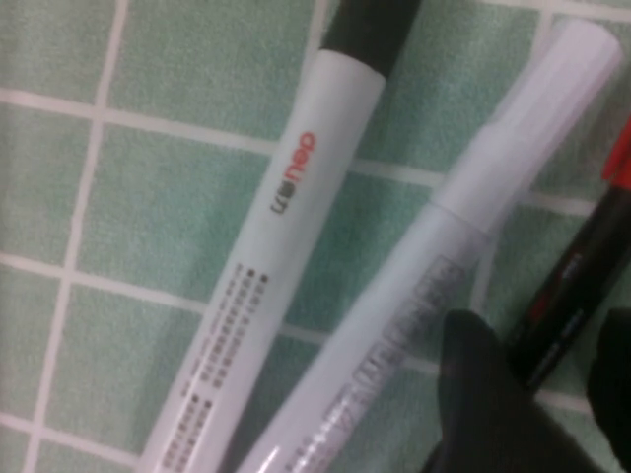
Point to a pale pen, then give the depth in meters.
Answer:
(463, 197), 0.117 meters

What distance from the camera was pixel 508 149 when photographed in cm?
11.7

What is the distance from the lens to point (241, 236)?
0.137 m

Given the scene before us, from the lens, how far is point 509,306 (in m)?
0.133

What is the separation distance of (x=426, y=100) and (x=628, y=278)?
5.8 centimetres

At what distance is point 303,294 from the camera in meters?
0.142

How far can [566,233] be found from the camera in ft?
0.428

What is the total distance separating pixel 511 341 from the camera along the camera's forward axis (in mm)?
120

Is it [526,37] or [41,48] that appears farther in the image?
[41,48]

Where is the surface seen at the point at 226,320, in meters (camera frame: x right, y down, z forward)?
(-0.018, 0.018, 0.134)

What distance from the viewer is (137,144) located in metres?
0.150

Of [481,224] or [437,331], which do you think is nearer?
[481,224]

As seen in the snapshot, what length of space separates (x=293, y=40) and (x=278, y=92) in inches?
0.48

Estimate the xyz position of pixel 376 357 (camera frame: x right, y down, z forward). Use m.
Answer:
(0.014, 0.023, 0.122)

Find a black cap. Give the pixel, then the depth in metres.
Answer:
(373, 32), 0.127 metres

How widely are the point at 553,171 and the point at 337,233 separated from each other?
0.049m

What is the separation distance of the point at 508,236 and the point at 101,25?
112 millimetres

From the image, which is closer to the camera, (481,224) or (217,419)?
(481,224)

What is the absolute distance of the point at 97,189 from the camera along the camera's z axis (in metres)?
0.152
